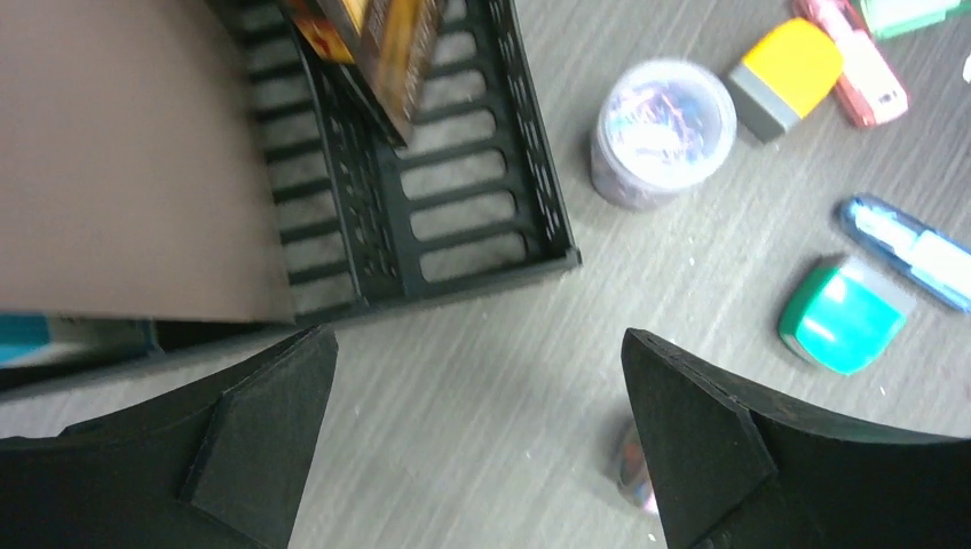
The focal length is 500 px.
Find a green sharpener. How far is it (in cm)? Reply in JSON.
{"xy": [847, 309], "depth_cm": 24.2}
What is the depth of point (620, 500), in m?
0.26
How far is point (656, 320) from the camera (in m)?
0.27
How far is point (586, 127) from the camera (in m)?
0.28
